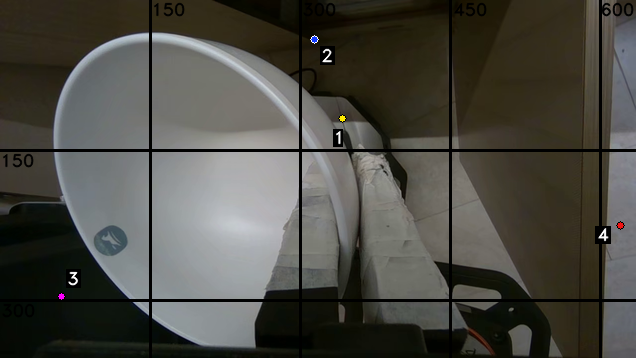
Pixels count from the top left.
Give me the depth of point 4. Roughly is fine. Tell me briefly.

Close to 94cm.

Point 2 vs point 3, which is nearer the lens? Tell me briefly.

Point 3 is in front.

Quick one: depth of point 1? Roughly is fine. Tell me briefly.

Looks like 88cm.

